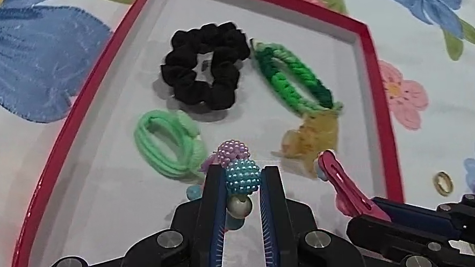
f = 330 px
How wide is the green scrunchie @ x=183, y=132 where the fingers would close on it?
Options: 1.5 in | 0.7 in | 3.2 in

1.5 in

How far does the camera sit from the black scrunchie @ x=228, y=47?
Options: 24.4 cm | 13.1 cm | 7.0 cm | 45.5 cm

24.4 cm

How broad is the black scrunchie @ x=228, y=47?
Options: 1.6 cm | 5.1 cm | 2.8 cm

5.1 cm

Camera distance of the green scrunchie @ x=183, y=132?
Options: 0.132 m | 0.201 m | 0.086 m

0.201 m

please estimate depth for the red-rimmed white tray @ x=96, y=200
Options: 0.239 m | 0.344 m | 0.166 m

0.166 m

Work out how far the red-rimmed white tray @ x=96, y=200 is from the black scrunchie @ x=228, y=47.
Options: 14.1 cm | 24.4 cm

14.1 cm

